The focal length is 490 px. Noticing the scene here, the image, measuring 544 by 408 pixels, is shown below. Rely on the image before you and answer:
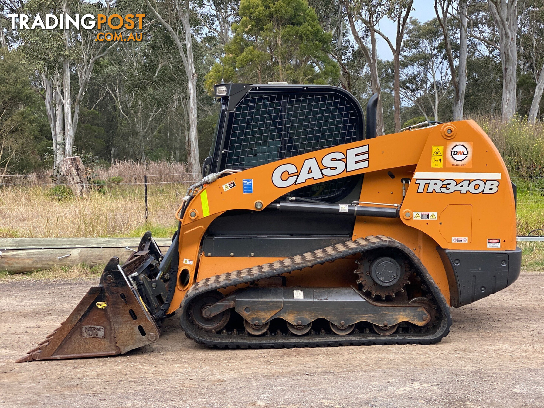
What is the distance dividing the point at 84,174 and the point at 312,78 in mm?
13361

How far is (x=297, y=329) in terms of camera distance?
14.9 ft

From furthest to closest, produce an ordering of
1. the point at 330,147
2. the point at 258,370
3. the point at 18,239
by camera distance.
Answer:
the point at 18,239, the point at 330,147, the point at 258,370

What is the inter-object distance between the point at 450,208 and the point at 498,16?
2266 cm

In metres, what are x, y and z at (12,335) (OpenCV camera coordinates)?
(-2.75, 1.39, 5.17)

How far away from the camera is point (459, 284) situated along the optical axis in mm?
4586

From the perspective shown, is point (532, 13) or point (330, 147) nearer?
point (330, 147)

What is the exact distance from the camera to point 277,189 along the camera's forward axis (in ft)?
15.0

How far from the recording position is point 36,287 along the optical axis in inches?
288

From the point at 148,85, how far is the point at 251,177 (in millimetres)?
32776

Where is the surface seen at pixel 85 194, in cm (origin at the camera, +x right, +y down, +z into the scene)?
(-500, -25, 1311)

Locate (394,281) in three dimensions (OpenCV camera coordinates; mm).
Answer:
(1115, 703, 4453)

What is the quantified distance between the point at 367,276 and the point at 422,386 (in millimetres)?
1161

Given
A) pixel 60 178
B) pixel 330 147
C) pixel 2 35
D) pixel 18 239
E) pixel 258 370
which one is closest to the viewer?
pixel 258 370

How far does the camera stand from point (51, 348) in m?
4.37

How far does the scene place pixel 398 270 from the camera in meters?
4.46

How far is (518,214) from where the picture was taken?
1055 cm

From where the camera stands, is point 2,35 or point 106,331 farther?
point 2,35

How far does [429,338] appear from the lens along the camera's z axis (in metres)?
4.48

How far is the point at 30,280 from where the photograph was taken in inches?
305

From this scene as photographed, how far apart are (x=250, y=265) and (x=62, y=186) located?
469 inches

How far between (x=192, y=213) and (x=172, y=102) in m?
35.5

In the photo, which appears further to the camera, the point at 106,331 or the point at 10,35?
the point at 10,35
